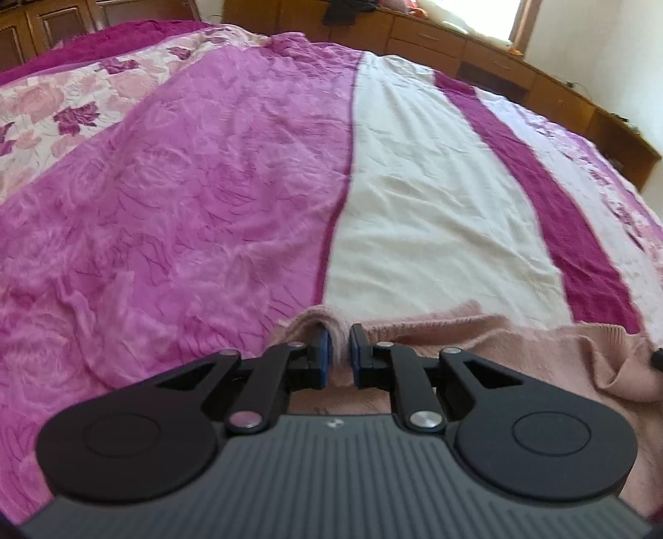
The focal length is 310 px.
| the spot at pixel <168, 188> distance to camera | 26.4 cm. |
| the spot at pixel <487, 221> camera depth | 35.3 cm. |
| the spot at pixel <193, 103> z distance from camera | 39.4 cm. |
